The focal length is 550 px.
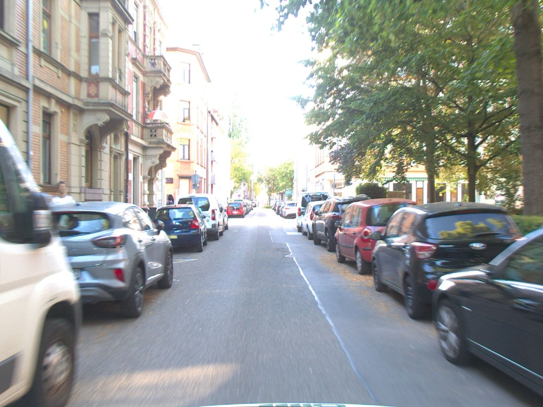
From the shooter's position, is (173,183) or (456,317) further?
(173,183)

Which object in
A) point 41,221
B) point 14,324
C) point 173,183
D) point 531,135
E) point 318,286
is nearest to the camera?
point 14,324

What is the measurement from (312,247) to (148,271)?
471 inches

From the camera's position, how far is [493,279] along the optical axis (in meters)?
4.46

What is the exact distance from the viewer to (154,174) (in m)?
30.9

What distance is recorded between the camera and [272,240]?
20847 mm

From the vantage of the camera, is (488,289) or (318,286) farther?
(318,286)

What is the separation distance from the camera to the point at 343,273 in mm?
12084

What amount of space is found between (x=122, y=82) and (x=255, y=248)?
8279mm

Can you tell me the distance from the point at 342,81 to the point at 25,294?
64.8 ft

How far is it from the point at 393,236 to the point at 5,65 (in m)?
9.99

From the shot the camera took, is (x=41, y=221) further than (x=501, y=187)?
No

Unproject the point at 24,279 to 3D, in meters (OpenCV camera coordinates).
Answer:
(-1.58, 0.46, 3.52)

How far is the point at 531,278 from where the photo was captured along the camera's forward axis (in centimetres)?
410

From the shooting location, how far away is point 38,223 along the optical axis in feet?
12.5

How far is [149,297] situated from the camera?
8.60 meters

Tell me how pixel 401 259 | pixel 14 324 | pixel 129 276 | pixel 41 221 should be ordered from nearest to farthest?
pixel 14 324
pixel 41 221
pixel 129 276
pixel 401 259

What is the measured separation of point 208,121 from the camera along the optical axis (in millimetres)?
61962

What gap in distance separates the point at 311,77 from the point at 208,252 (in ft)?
37.0

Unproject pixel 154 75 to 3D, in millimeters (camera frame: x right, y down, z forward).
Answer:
(-6087, -6379, 28630)

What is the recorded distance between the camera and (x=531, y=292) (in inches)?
156

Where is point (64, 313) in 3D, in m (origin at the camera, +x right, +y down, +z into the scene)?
(-1.70, 0.86, 4.50)

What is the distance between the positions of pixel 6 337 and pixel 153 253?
5.29 meters
